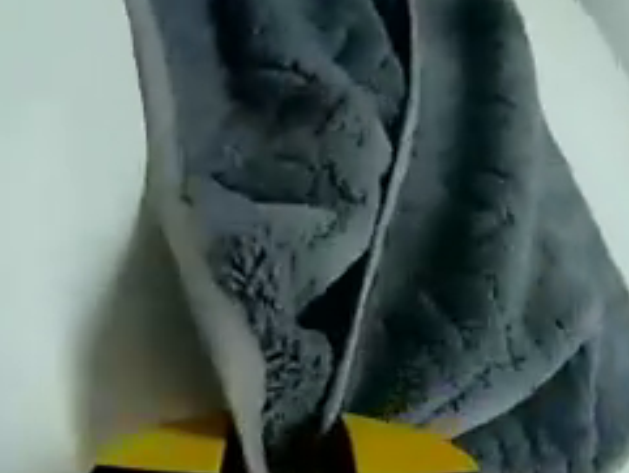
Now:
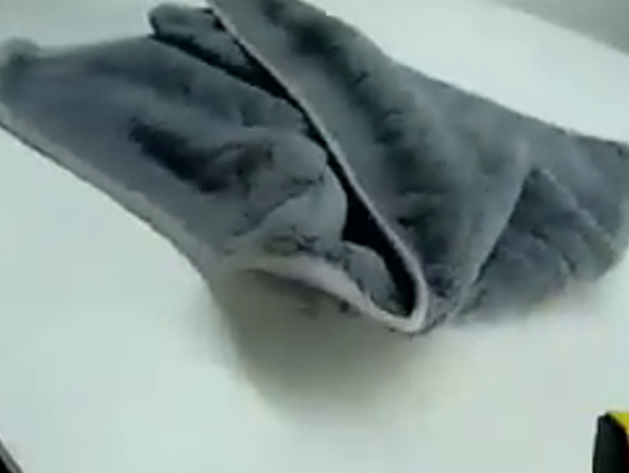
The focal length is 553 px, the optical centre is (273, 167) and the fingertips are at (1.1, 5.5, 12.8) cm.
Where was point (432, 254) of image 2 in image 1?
[378, 400]
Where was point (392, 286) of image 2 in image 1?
[305, 417]
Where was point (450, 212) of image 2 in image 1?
[449, 359]
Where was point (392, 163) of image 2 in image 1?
[443, 233]
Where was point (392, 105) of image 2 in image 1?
[504, 164]
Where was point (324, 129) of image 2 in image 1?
[411, 130]
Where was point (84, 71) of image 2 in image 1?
out of view
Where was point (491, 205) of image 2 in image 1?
[505, 383]
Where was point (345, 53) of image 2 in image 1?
[502, 58]
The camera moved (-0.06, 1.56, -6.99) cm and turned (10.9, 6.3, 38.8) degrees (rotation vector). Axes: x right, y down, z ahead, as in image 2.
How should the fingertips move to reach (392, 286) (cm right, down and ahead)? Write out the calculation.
Same point in image 1: (305, 417)
Lens distortion: significant, but it mostly cancels in the depth
Corrected for the turn = (305, 417) rotated by (-10.9, -6.3, -38.8) degrees = (447, 478)
Shift in y = 478 − 286 = 192 px
Pixels from centre = 478 − 167 = 311 px
Depth = (focal length × move down − pixels from centre × move ahead) ÷ shift = (553 × 1.56 − 311 × (-6.99)) ÷ 192 = (862.68 − (-2173.89)) ÷ 192 = 3036.57 ÷ 192 = 15.8 cm
Right of the camera = (x − centre x) × depth ÷ focal length = (392 − 273) × 15.8 ÷ 553 = 3.4 cm
Down from the camera = (y − centre y) × depth ÷ focal length = (286 − 167) × 15.8 ÷ 553 = 3.4 cm
Offset = (right, down, depth) − fingertips = (3.4, 3.4, 15.8) − (1.1, 5.5, 12.8) = (2.3, -2.1, 3.0) cm
Between the fingers? no
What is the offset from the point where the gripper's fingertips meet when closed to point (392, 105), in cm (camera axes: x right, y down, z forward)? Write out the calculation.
Same point in image 1: (504, 164)
Lens distortion: too large to triangulate
Estimated depth ≈ 27.8 cm
Right of the camera = (x − centre x) × depth ÷ focal length = (392 − 273) × 27.8 ÷ 553 = 6.0 cm
Down from the camera = (y − centre y) × depth ÷ focal length = (105 − 167) × 27.8 ÷ 553 = -3.1 cm
Offset = (right, down, depth) − fingertips = (6.0, -3.1, 27.8) − (1.1, 5.5, 12.8) = (4.9, -8.6, 15.0) cm
Between the fingers? no
